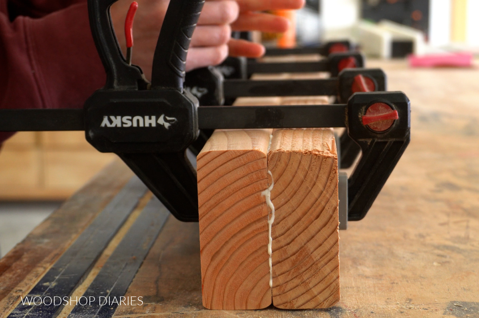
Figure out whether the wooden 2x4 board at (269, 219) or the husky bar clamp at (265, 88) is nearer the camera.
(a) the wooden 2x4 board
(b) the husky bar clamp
a
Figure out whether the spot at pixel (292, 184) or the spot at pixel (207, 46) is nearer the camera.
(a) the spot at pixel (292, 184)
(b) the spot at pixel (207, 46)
a
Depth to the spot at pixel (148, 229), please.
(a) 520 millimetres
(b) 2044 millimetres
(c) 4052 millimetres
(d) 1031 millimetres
a
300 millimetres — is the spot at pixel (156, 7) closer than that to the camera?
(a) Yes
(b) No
b
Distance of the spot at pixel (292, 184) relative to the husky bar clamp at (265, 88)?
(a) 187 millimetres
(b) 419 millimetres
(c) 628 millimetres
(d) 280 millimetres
a
